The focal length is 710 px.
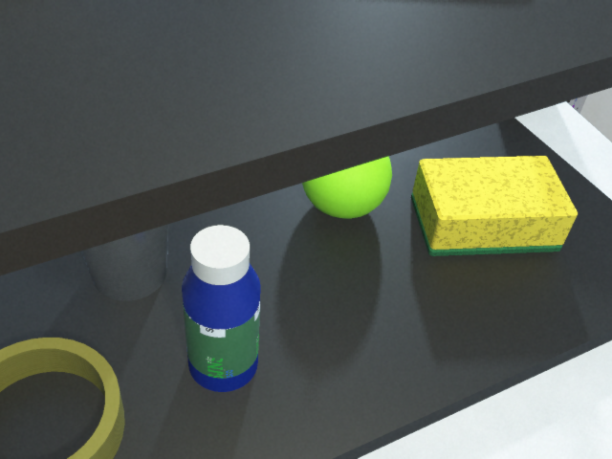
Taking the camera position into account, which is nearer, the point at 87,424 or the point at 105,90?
the point at 105,90

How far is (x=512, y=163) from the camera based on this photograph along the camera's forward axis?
1.731ft

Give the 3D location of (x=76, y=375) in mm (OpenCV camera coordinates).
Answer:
(-138, 87, 422)

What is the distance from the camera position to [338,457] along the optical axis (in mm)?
400

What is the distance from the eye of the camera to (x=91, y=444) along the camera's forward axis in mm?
366

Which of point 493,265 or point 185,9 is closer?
point 185,9

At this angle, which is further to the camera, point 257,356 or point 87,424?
point 257,356

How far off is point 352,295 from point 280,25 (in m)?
0.25

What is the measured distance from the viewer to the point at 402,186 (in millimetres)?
561

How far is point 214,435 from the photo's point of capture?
401mm

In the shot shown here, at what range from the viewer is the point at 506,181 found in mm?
514

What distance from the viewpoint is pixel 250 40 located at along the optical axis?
0.852 feet

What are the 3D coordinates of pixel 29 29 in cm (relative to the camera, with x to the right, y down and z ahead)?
(-10.1, -7.3, 25.6)

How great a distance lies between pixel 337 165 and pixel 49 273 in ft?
1.01

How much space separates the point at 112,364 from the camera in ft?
1.41

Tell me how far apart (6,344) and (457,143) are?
38.3cm

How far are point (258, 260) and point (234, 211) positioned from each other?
0.05 meters
